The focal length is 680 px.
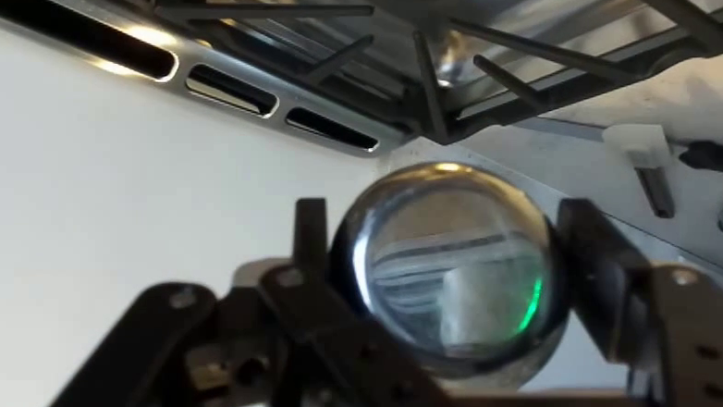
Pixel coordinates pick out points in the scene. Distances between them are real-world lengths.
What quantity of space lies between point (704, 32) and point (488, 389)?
1.012ft

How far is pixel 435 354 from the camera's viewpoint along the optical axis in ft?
0.489

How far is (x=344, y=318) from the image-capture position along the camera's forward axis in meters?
0.105

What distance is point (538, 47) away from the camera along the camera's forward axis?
1.409ft

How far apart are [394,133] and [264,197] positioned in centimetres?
13.0

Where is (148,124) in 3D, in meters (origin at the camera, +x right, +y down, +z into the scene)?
(-0.180, -0.067, 0.557)

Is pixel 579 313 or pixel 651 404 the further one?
pixel 579 313

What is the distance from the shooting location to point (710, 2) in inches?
15.24

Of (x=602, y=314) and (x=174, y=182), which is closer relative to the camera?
(x=602, y=314)

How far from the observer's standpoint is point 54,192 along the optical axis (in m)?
0.528

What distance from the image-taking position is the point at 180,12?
45.7cm

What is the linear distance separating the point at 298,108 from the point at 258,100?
3.8cm

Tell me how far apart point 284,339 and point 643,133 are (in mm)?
548

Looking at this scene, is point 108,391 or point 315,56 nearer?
point 108,391

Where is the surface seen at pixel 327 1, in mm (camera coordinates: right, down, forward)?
(-24, -140, 462)

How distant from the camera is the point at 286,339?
0.359 ft

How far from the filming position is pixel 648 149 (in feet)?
2.025

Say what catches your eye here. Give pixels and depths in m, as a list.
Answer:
- silver measuring cup [453,278]: 0.156 m
